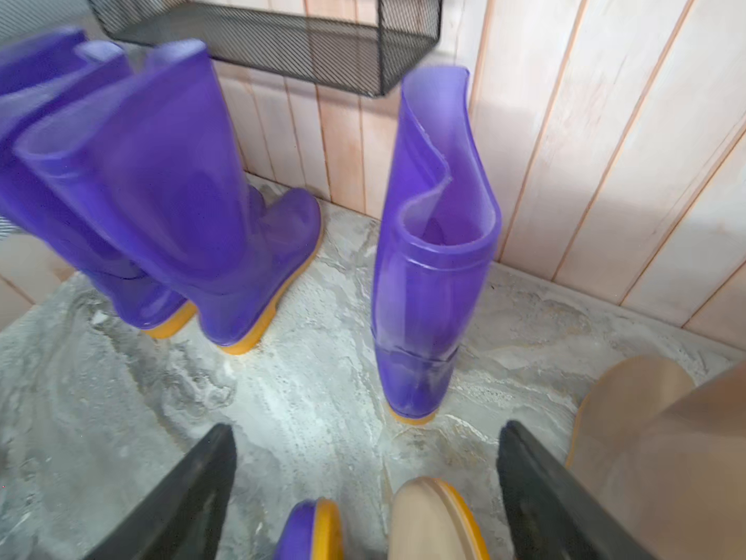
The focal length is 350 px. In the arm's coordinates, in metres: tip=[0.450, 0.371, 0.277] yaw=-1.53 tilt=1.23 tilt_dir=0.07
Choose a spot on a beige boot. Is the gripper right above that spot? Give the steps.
Beige boot: at (432, 526)
Where the gripper would land: (397, 540)
Gap right in the image ≈ 0.024 m
Gap up in the image ≈ 0.007 m
Image right, in the arm's axes = (cos(yaw), sin(yaw)) = (cos(-1.53), sin(-1.53)) = (0.041, -0.999)
Image up, in the arm's axes = (-sin(yaw), cos(yaw)) = (0.999, 0.041)
Move = gap right × image right + gap up × image up = 0.024 × (0.041, -0.999) + 0.007 × (0.999, 0.041) = (0.008, -0.024) m
New position = tip + move = (0.450, 0.371) + (0.008, -0.024) = (0.458, 0.347) m
Length of the move = √(0.008² + (-0.024)²) = 0.025 m
Lined up (within 0.02 m)? 0.025 ≥ 0.02, so no
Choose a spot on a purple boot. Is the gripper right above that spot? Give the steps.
Purple boot: at (135, 153)
Where the gripper would land: (397, 540)
Gap right in the image ≈ -0.165 m
Gap up in the image ≈ 0.178 m
Image right, in the arm's axes = (cos(yaw), sin(yaw)) = (cos(-1.53), sin(-1.53)) = (0.041, -0.999)
Image up, in the arm's axes = (-sin(yaw), cos(yaw)) = (0.999, 0.041)
Move = gap right × image right + gap up × image up = -0.165 × (0.041, -0.999) + 0.178 × (0.999, 0.041) = (0.171, 0.172) m
New position = tip + move = (0.450, 0.371) + (0.171, 0.172) = (0.621, 0.543) m
Length of the move = √(0.171² + 0.172²) = 0.243 m
Lined up (within 0.02 m)? 0.243 ≥ 0.02, so no
